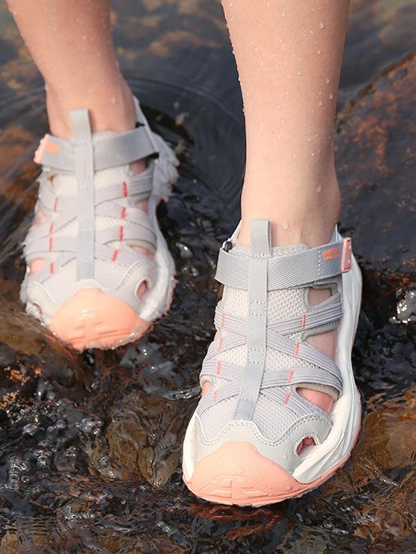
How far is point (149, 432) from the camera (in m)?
1.20
